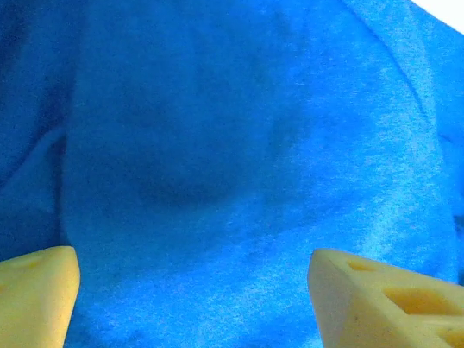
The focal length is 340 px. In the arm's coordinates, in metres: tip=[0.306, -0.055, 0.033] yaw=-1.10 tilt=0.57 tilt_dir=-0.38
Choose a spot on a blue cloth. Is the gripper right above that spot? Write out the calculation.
Blue cloth: at (198, 111)
Where the gripper would land: (173, 246)
Gap right in the image ≈ 0.010 m
Gap up in the image ≈ 0.042 m
Image right, in the arm's axes = (cos(yaw), sin(yaw)) = (cos(-1.10), sin(-1.10)) = (0.454, -0.891)
Image up, in the arm's axes = (-sin(yaw), cos(yaw)) = (0.891, 0.454)
Move = gap right × image right + gap up × image up = 0.010 × (0.454, -0.891) + 0.042 × (0.891, 0.454) = (0.042, 0.010) m
New position = tip + move = (0.306, -0.055) + (0.042, 0.010) = (0.348, -0.045) m
Length of the move = √(0.042² + 0.010²) = 0.043 m
Lined up (within 0.02 m)? 0.043 ≥ 0.02, so no
